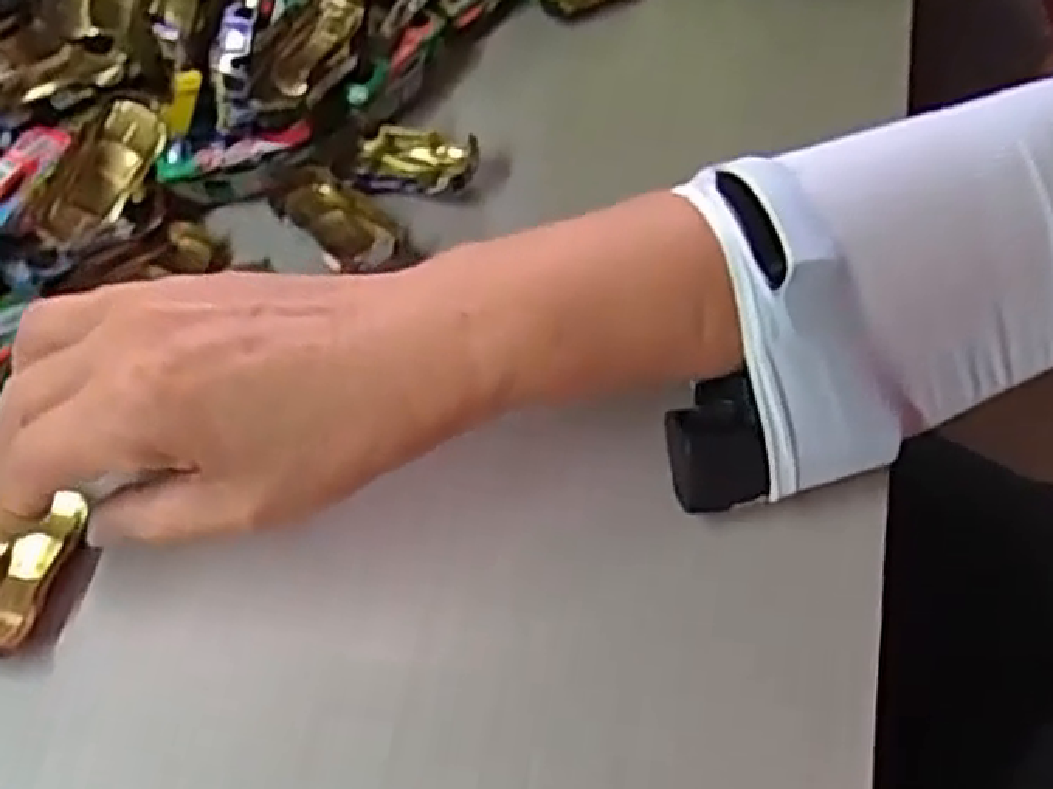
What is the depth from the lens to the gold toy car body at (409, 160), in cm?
45.7
